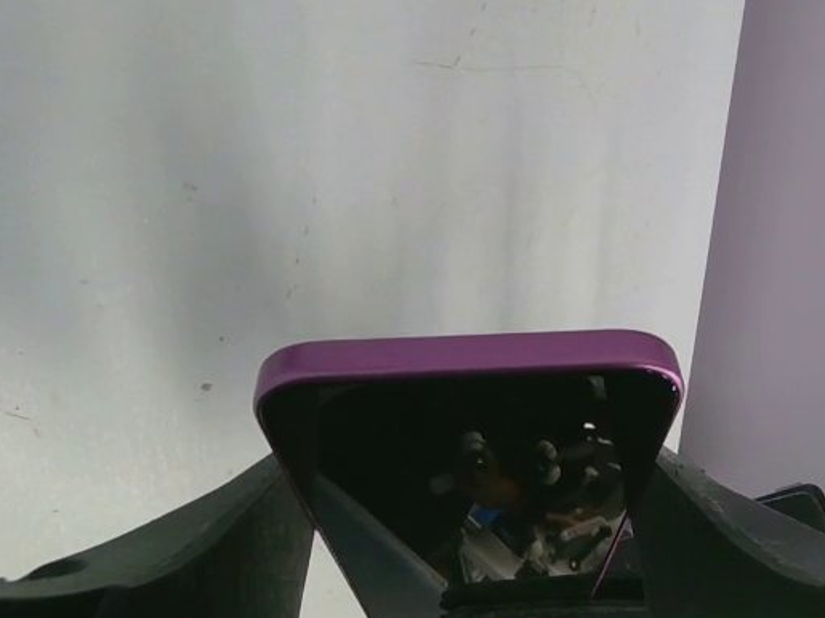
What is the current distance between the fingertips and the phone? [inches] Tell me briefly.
The phone is located 1.1 inches from the end effector's fingertips.
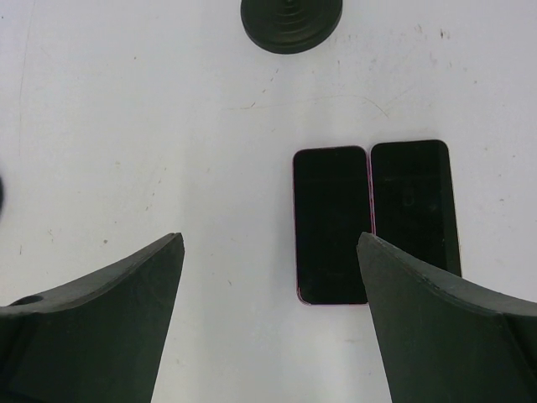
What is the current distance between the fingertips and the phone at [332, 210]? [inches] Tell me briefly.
The phone at [332, 210] is located 6.5 inches from the end effector's fingertips.
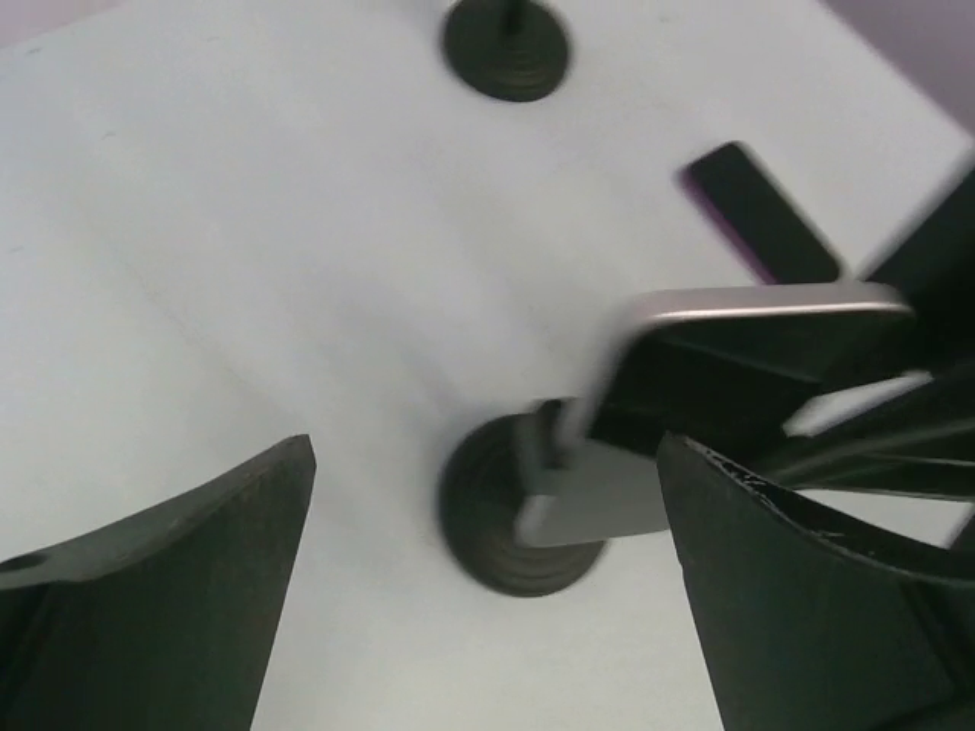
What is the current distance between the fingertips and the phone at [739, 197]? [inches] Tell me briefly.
The phone at [739, 197] is located 16.6 inches from the end effector's fingertips.
